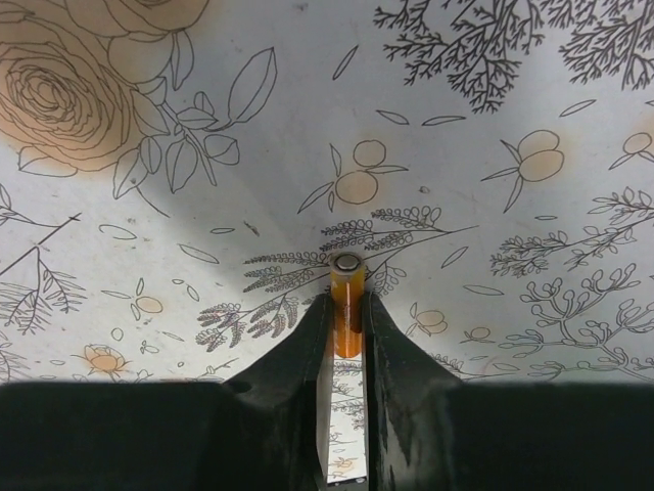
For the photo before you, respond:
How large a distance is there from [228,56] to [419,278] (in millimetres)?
84

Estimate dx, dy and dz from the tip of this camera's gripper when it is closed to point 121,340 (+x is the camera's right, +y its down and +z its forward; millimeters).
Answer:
(-87, 17, 27)

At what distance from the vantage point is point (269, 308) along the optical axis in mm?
156

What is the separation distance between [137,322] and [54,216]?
5.0 centimetres

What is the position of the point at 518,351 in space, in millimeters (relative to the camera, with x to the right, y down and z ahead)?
(73, 40, 163)

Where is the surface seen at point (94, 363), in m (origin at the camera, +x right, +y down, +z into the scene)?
(-0.097, 0.049, 0.188)

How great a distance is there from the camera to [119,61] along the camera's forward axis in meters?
0.10

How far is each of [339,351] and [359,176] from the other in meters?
0.07

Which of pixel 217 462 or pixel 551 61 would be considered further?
pixel 551 61

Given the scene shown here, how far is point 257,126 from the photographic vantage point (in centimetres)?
11.0

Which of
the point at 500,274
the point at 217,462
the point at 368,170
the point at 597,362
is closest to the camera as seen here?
the point at 217,462

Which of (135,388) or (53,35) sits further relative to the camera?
(53,35)

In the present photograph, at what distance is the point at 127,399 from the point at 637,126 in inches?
4.67

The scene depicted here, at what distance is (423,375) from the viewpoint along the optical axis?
7.9 centimetres

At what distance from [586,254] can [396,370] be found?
0.08 meters

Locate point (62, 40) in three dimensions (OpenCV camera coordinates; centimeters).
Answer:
(-5.8, -4.5, 10.0)

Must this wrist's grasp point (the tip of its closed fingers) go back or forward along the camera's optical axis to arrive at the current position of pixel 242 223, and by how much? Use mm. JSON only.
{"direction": "back", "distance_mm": 18}

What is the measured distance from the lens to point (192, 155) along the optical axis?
0.12 metres

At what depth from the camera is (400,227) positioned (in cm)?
12.7

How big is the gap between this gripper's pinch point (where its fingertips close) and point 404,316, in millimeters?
21

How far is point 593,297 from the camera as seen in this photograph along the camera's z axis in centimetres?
14.0

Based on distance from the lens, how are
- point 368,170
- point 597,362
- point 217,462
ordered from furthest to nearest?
point 597,362, point 368,170, point 217,462

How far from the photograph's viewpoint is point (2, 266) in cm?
15.2

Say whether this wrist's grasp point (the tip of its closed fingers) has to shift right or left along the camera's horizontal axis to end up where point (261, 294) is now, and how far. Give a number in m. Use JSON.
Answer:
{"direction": "left", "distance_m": 0.029}

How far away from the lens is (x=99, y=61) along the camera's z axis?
0.10 meters

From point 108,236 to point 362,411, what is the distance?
0.13m

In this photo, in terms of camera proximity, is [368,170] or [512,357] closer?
[368,170]
